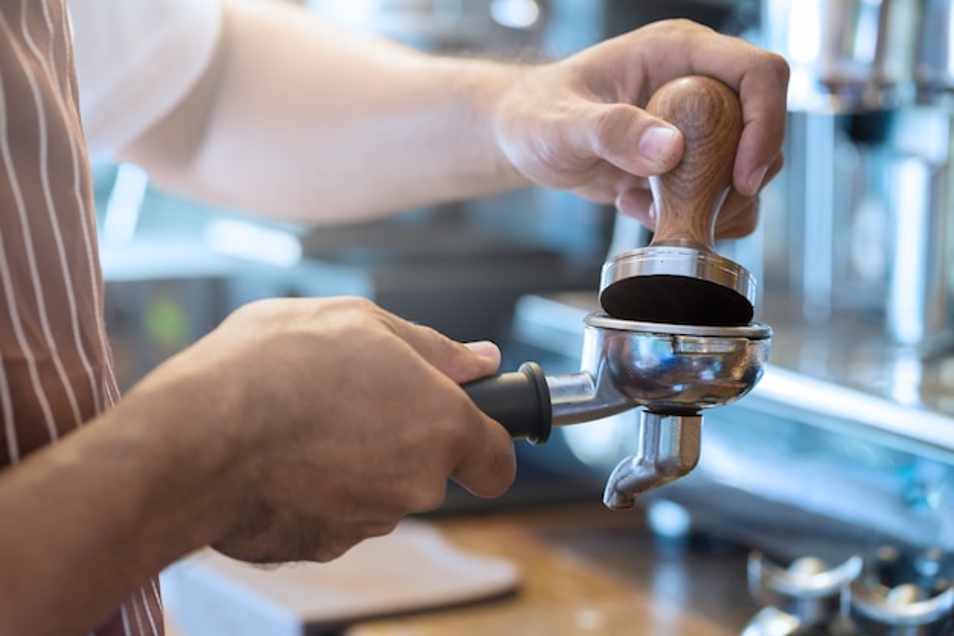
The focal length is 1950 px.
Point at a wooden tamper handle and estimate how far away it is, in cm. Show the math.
Pixel: (688, 220)
Opposite edges: (672, 321), (709, 80)
Size in pixels = √((709 − 672)² + (321 − 80)²) = 244 px
Physical size ≈ 9.2 cm
Depth = focal length × physical size / size in pixels = 1950 × 9.2 / 244 = 73.5 cm
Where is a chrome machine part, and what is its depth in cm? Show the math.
Pixel: (630, 385)
Opposite edges: (486, 412), (761, 369)
Size in pixels = √((761 − 486)² + (412 − 369)²) = 278 px
Physical size ≈ 10.1 cm
Depth = focal length × physical size / size in pixels = 1950 × 10.1 / 278 = 70.8 cm
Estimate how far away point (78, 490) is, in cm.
62.1
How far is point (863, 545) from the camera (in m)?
1.007
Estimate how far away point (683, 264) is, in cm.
70.8
